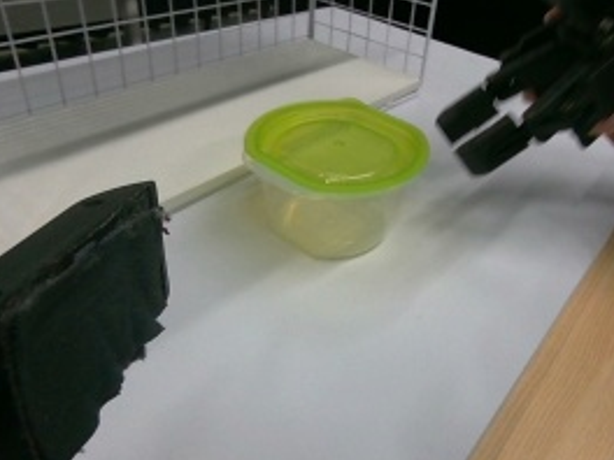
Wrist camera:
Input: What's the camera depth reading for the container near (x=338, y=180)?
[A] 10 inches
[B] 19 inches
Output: [A]
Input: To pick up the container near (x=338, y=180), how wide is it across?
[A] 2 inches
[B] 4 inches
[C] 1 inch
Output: [B]
